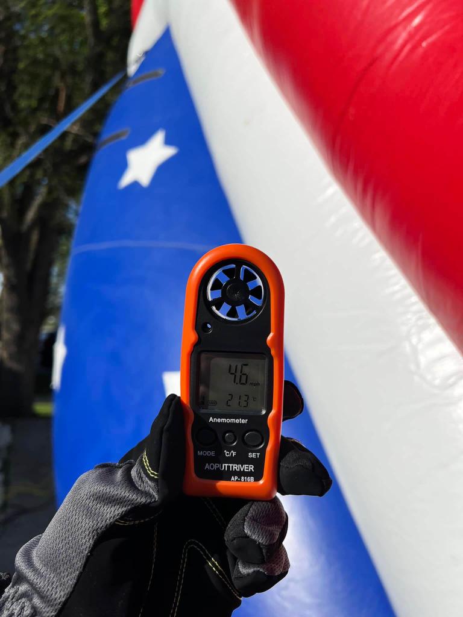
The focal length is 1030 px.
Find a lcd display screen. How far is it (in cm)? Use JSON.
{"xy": [232, 382], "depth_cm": 43.5}
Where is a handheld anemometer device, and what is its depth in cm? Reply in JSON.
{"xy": [232, 374], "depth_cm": 43.6}
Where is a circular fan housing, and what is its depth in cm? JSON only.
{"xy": [235, 292], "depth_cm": 43.5}
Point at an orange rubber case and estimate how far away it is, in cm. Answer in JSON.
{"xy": [278, 376], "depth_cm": 43.1}
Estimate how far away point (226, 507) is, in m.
0.447
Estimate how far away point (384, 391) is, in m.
0.637
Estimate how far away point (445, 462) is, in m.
0.595
